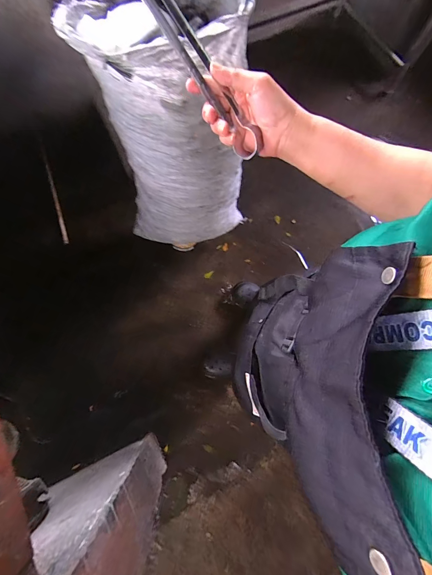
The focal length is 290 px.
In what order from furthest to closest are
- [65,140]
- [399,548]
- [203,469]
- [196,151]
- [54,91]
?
1. [65,140]
2. [54,91]
3. [203,469]
4. [196,151]
5. [399,548]

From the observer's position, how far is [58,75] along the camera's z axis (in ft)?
4.80

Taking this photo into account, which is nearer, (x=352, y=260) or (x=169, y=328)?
(x=352, y=260)

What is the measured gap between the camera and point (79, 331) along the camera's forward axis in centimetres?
131.9

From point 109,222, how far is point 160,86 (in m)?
1.51

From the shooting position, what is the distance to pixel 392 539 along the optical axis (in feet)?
0.56

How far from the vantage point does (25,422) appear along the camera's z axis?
4.207 ft

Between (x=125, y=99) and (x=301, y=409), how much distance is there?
2.176ft

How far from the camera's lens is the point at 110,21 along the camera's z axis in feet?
1.74

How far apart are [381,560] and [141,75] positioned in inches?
27.06

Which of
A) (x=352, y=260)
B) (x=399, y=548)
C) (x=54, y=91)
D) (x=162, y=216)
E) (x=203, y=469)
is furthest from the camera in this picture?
(x=54, y=91)

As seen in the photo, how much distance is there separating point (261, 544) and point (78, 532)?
3.331ft

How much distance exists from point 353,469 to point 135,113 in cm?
69.7

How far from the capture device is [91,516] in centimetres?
61.3

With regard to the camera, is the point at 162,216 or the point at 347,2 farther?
the point at 347,2

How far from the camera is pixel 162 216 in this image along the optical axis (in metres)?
1.01

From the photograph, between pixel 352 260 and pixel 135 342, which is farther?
pixel 135 342

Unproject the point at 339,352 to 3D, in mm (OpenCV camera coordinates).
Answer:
(83, 43, 209)

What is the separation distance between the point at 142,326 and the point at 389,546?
1272 millimetres

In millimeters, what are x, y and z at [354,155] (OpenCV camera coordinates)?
(156, -152, 332)

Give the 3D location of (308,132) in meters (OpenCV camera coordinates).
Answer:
(0.106, -0.179, 0.329)

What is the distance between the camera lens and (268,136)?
1.123ft

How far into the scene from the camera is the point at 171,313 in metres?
1.41
